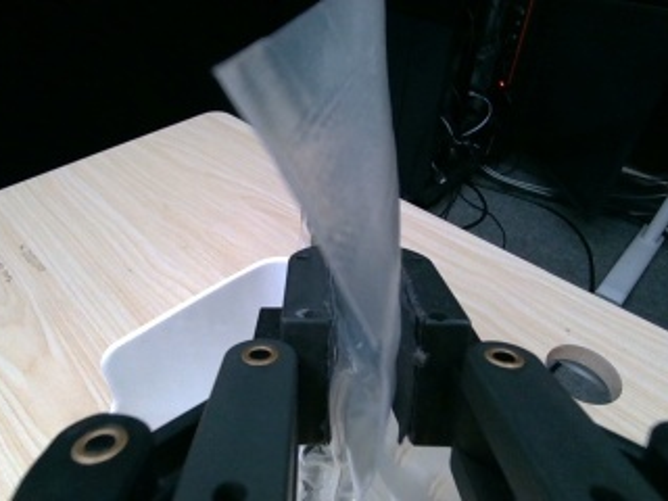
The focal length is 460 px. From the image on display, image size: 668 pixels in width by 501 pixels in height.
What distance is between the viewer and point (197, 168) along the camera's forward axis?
20.40 inches

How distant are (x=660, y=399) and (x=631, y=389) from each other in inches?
0.67

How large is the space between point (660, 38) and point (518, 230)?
24.95 inches

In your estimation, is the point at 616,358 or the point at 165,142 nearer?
the point at 616,358

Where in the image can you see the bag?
(339,209)

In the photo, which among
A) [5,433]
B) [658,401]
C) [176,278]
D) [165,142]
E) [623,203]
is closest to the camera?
[5,433]

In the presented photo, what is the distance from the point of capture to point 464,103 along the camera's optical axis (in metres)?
1.56

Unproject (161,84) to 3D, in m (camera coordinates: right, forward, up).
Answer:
(-0.359, 0.925, 0.346)

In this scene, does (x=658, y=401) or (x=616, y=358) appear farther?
(x=616, y=358)

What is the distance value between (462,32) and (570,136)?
0.48 meters

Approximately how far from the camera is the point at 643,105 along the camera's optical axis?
3.835 feet

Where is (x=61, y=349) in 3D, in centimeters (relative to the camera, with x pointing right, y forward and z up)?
(-20.2, 32.5, -7.4)

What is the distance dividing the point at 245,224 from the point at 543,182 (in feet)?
5.00

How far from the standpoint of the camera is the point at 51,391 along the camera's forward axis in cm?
30.0

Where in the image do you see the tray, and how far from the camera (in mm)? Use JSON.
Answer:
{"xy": [180, 353], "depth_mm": 254}

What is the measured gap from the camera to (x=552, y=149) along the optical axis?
154.4 cm

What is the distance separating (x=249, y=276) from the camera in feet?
0.87

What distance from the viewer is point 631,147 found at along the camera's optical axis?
1236 mm

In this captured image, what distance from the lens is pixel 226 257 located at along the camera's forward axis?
40.7cm
